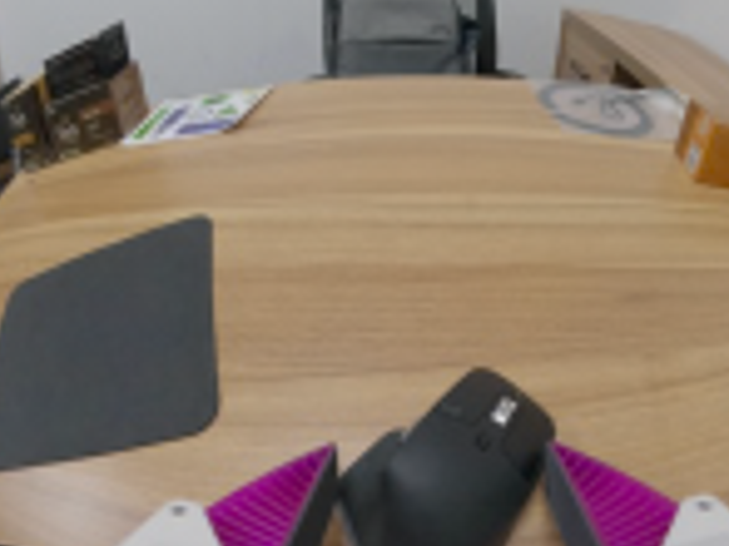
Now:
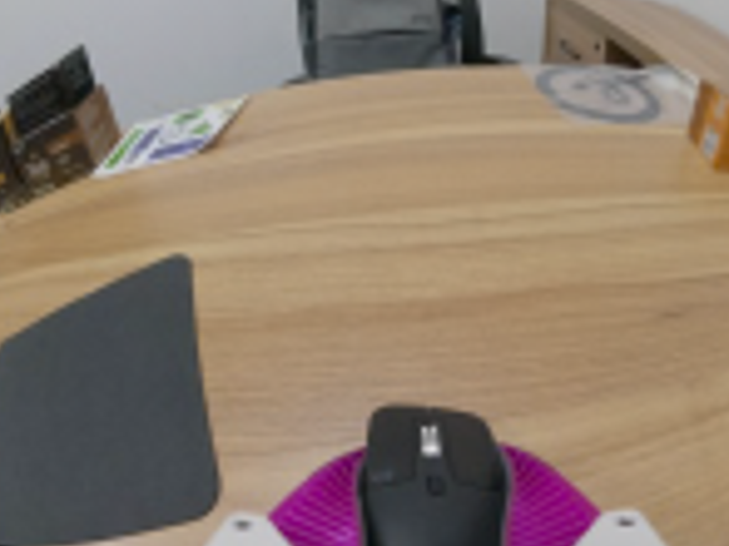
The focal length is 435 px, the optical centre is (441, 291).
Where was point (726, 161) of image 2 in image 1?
[707, 175]
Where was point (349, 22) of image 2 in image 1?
[371, 27]
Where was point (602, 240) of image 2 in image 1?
[580, 232]
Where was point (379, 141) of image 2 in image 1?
[389, 135]
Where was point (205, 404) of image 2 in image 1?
[215, 338]
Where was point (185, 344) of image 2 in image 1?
[202, 289]
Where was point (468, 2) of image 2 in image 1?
[486, 18]
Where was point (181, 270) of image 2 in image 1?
[202, 228]
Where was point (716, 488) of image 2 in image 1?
[668, 450]
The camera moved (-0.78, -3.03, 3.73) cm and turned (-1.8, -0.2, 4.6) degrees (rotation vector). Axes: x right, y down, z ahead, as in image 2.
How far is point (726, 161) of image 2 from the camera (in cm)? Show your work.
Same point in image 1: (707, 175)
Lens distortion: too large to triangulate
Depth ≈ 35.6 cm
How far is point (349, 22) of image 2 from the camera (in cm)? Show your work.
Same point in image 1: (371, 27)
Lens distortion: too large to triangulate
Depth ≈ 76.3 cm
